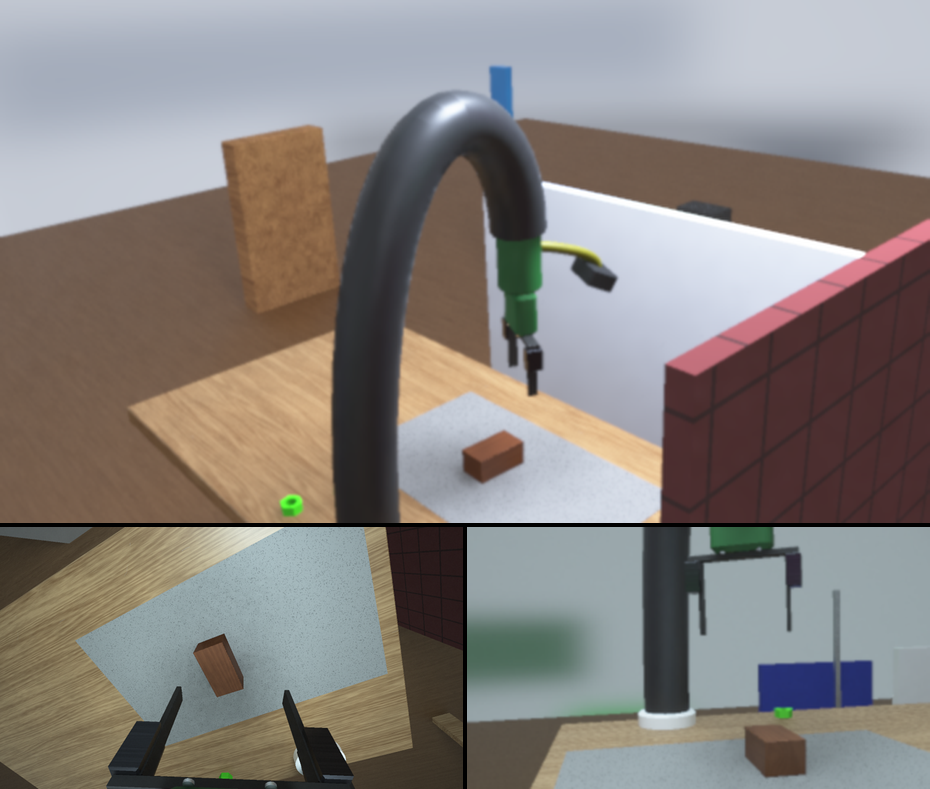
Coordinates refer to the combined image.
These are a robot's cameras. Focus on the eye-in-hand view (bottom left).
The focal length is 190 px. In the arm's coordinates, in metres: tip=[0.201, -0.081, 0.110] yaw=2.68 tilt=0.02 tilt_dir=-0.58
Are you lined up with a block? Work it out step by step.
Block: pixel (219, 666)
Where the gripper would land: (236, 636)
Offset right in the picture ≈ -0.021 m
Offset up in the picture ≈ -0.030 m
Picture right, in the arm's axes = (cos(yaw), sin(yaw)) = (cos(2.68), sin(2.68)) = (-0.895, 0.445)
Picture up, in the arm's axes = (-sin(yaw), cos(yaw)) = (-0.445, -0.895)
Move = offset right * picture right + offset up * picture up = -0.021 * (-0.895, 0.445) + (-0.030) * (-0.445, -0.895) = (0.032, 0.018) m
New position = tip + move = (0.201, -0.081) + (0.032, 0.018) = (0.233, -0.063) m
Length of the move = sqrt(0.032^2 + 0.018^2) = 0.037 m
Lined up (within 0.02 m)? 0.037 >= 0.02, so no
